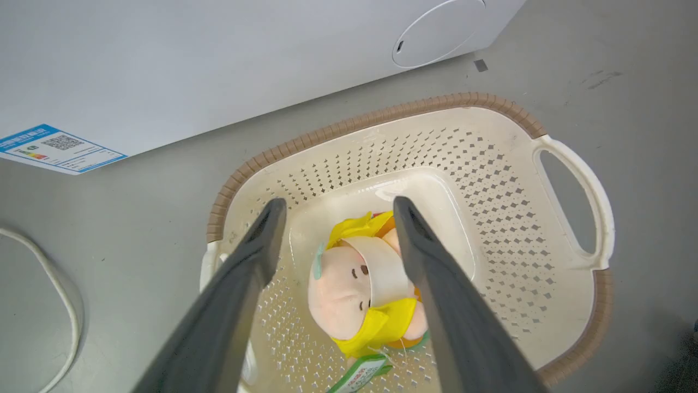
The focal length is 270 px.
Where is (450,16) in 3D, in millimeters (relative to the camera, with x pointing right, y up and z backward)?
(113, 187, -281)

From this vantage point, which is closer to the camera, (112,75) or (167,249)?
(112,75)

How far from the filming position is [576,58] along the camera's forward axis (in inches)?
16.27

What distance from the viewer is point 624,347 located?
32.8cm

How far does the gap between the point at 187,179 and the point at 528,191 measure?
41.8cm

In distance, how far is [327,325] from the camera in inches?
8.16

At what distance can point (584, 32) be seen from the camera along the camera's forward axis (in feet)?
1.387

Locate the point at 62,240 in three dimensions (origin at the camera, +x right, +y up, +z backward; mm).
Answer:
(-402, -71, -363)

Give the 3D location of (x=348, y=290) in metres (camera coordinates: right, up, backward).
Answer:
(0.002, -0.078, -0.208)

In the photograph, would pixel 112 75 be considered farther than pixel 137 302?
No

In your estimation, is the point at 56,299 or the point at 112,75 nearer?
the point at 112,75

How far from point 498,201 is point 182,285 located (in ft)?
1.340

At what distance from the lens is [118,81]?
23.2 centimetres

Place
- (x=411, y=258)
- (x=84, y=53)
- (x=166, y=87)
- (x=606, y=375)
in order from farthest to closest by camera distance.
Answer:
1. (x=606, y=375)
2. (x=166, y=87)
3. (x=84, y=53)
4. (x=411, y=258)

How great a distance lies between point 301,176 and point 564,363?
27.0 cm

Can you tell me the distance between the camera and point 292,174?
10.07 inches

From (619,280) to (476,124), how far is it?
32.6cm

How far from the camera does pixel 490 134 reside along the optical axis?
0.251m

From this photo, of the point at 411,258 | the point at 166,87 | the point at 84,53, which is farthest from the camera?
the point at 166,87

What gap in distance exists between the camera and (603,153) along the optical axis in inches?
15.02

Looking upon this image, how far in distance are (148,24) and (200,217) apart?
0.244m

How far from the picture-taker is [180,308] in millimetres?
347

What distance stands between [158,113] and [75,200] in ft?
0.723
